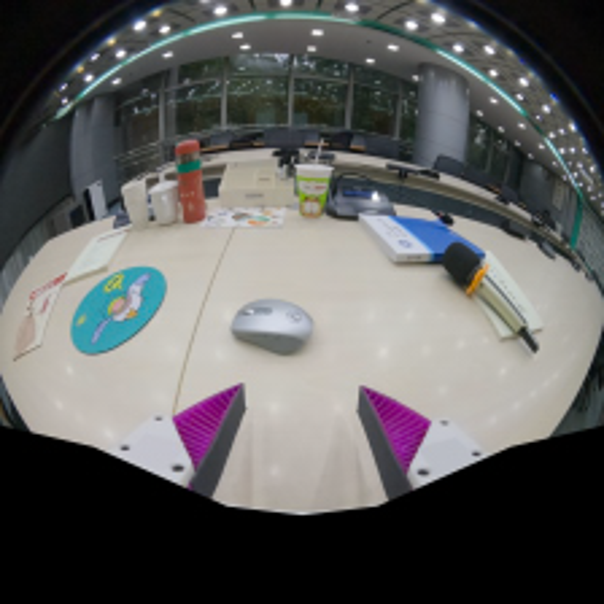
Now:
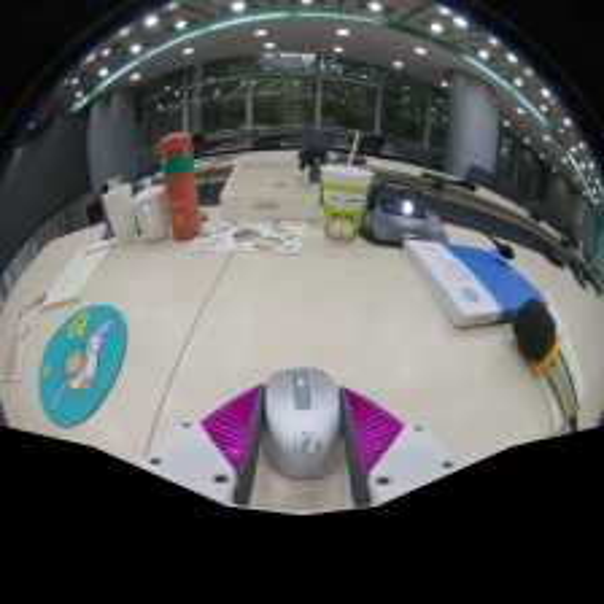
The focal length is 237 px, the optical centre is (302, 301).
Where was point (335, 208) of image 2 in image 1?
[306, 194]
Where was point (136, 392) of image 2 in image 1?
[180, 308]
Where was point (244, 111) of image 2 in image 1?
[217, 111]
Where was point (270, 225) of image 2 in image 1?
[259, 209]
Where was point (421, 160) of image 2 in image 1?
[391, 152]
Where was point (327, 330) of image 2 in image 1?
[305, 264]
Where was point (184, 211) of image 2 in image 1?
[194, 200]
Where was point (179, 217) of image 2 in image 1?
[190, 204]
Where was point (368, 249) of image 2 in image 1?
[331, 222]
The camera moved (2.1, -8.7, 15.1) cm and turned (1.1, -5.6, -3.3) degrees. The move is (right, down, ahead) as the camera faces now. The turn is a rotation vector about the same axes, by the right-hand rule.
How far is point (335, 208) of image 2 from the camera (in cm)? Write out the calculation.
In image 1: (306, 194)
Lens distortion: too large to triangulate
Depth ≈ 36.2 cm
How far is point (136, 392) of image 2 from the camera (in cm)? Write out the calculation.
In image 1: (180, 308)
Lens distortion: too large to triangulate
Depth ≈ 18.2 cm
